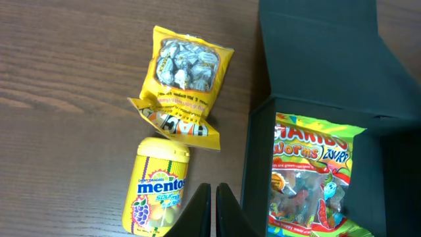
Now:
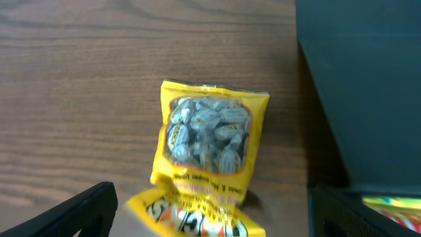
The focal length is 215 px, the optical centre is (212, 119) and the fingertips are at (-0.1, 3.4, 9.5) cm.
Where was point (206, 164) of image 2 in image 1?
[184, 86]
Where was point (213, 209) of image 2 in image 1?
[187, 114]
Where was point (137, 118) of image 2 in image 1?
[129, 52]
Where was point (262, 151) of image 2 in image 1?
[223, 88]
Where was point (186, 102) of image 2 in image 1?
[173, 43]
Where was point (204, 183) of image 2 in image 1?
[182, 98]
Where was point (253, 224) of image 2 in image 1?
[212, 128]
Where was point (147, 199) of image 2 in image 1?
[139, 104]
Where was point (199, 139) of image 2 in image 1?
[181, 70]
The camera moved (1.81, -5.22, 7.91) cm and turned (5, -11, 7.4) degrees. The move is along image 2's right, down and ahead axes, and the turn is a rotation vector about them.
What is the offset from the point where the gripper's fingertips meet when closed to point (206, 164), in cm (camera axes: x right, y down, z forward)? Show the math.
Same point in image 1: (184, 86)
Lens distortion: small
Without the rotation = (184, 86) rotated by (-5, 11, -7.4) degrees = (223, 106)
Parallax in y = 106 - 164 = -58 px
Pixels from centre = 106 - 119 = -13 px
Depth = (focal length * move down - pixels from centre * move ahead) / parallax = (215 * (-5.22) - (-13) * 7.91) / (-58) = (-1122.3 - (-102.83)) / (-58) = -1019.47 / (-58) = 17.6 cm
Right of the camera = (x - centre x) * depth / focal length = (206 - 212) * 17.6 / 215 = -0.5 cm
Down from the camera = (y - centre y) * depth / focal length = (164 - 119) * 17.6 / 215 = 3.7 cm
From the fingertips = (right, down, depth) - fingertips = (-0.5, 3.7, 17.6) - (-0.1, 3.4, 9.5) = (-0.4, 0.3, 8.1) cm
Would the fingertips close on that exact spot? no
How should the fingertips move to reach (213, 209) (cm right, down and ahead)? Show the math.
Same point in image 1: (187, 114)
Lens distortion: small
Without the rotation = (187, 114) rotated by (-5, 11, -7.4) degrees = (229, 133)
Parallax in y = 133 - 209 = -76 px
Pixels from centre = 133 - 119 = 14 px
Depth = (focal length * move down - pixels from centre * move ahead) / parallax = (215 * (-5.22) - 14 * 7.91) / (-76) = (-1122.3 - 110.74) / (-76) = -1233.04 / (-76) = 16.2 cm
Right of the camera = (x - centre x) * depth / focal length = (213 - 212) * 16.2 / 215 = 0.1 cm
Down from the camera = (y - centre y) * depth / focal length = (209 - 119) * 16.2 / 215 = 6.8 cm
From the fingertips = (right, down, depth) - fingertips = (0.1, 6.8, 16.2) - (-0.1, 3.4, 9.5) = (0.2, 3.4, 6.7) cm
Would the fingertips close on that exact spot? no
